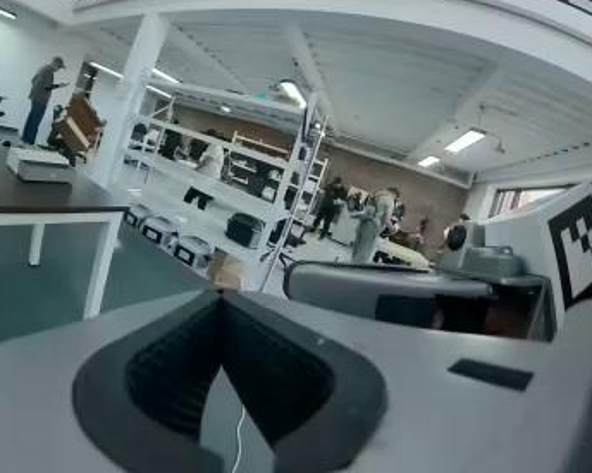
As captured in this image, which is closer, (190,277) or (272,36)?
(190,277)

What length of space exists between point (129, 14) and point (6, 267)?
3.279 metres

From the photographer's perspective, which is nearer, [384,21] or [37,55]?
[384,21]

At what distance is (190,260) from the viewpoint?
246.1 cm

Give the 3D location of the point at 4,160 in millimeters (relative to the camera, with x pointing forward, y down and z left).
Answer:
(648, -256, 1277)

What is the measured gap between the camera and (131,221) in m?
2.556

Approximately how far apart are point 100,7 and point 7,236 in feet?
12.401

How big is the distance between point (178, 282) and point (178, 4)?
2.833 meters

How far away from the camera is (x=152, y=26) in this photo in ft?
6.486

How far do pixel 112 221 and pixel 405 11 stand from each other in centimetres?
221.0

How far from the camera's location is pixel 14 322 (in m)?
0.813

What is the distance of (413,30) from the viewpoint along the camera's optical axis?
4.878ft

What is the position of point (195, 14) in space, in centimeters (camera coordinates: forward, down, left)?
(187.5, -226.6, 90.9)

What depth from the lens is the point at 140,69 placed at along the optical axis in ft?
6.977

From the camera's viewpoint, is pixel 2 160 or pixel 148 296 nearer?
pixel 2 160

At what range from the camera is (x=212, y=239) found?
220.6 centimetres

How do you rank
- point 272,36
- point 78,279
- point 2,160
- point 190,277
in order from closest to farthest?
point 2,160 → point 78,279 → point 190,277 → point 272,36

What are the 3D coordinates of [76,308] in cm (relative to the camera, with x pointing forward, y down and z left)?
(115.2, 49.6, 117.8)

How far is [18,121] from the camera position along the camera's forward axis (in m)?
3.099

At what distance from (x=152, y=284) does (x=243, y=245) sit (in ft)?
2.756

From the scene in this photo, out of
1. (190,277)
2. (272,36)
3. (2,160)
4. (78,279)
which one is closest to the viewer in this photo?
(2,160)

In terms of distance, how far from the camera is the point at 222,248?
2.172m

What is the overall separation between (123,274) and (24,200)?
1.264 metres
